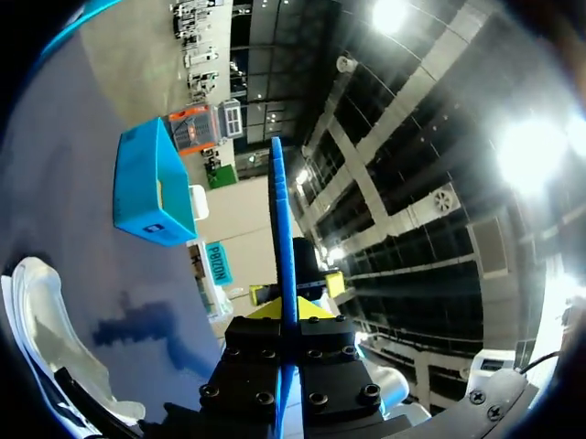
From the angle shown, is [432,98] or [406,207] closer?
[432,98]

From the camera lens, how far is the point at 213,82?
537.6cm

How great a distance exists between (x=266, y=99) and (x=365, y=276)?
344.27 inches

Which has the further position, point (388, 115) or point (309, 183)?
point (309, 183)

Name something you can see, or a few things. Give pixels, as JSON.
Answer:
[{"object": "insole", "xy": [278, 219]}]

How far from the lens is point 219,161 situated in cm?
877.3

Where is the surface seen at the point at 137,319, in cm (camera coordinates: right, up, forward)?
(-35.3, -22.0, 29.9)

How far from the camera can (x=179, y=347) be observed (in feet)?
1.42

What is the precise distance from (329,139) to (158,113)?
22.869ft

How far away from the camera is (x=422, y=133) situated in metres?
4.27

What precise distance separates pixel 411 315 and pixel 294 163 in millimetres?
8786

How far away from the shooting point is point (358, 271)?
7964 millimetres

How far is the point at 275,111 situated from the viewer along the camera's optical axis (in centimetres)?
773.6

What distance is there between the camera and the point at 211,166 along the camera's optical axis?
8.70 m

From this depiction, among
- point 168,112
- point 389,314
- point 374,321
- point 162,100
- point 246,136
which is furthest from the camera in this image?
point 246,136

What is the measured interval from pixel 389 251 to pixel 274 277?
565.2cm

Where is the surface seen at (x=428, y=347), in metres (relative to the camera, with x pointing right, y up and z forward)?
(5.055, -4.543, 4.704)

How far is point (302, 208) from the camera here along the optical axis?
9808 millimetres
